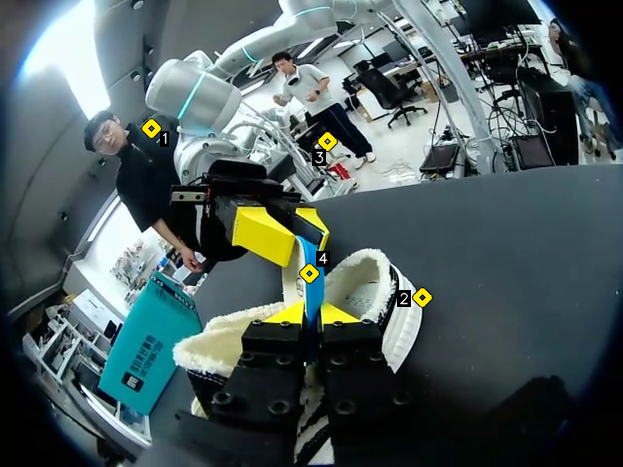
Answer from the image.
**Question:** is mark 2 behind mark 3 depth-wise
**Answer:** No.

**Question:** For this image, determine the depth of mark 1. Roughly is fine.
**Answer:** Depth: 63 cm.

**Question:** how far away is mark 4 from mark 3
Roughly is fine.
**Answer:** Close to 298 cm.

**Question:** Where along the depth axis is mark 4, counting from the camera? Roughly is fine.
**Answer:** 11 cm, roughly.

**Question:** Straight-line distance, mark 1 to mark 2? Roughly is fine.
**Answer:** It's about 109 cm.

